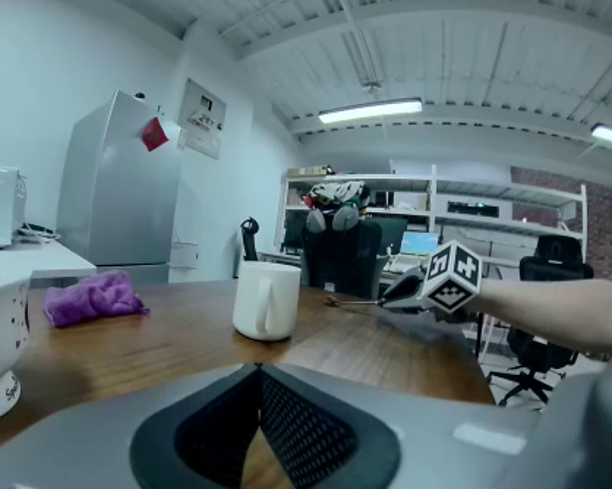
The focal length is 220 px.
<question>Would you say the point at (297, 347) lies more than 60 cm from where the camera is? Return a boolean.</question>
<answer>False</answer>
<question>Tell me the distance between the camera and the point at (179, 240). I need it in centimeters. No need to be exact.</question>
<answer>141</answer>
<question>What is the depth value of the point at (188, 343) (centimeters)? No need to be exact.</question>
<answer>20</answer>
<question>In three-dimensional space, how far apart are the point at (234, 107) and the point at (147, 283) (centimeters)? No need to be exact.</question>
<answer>175</answer>
